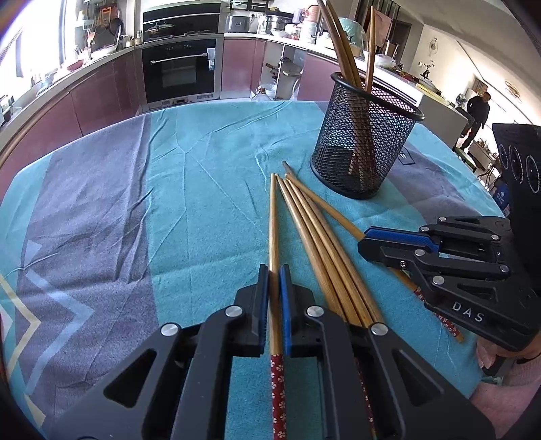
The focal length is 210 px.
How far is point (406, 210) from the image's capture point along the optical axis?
0.19 metres

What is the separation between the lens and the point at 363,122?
0.14 m

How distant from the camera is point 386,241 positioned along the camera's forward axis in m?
0.13

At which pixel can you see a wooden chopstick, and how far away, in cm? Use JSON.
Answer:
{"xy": [273, 223], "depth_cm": 15.2}

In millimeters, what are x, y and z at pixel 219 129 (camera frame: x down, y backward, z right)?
(-107, -230, -64)

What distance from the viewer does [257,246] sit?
0.474 ft

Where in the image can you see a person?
(477, 112)

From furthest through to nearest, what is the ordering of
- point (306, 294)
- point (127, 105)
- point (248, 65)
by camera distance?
1. point (248, 65)
2. point (127, 105)
3. point (306, 294)

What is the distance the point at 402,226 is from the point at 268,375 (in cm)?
17.5

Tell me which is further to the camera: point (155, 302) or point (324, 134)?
point (324, 134)

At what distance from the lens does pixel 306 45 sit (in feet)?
3.13

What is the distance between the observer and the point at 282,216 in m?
0.16

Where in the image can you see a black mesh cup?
(363, 146)

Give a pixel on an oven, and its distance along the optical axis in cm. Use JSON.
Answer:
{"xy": [179, 71], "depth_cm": 160.7}

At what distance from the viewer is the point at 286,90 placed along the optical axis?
154.0cm

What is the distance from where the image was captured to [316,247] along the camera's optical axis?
145 millimetres

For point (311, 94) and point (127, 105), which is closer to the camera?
point (311, 94)

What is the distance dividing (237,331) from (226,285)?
2.06 inches

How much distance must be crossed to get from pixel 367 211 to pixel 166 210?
0.578 ft

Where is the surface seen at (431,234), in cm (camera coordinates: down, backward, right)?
(1.3, -12.5, 12.1)

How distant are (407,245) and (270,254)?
0.310 ft
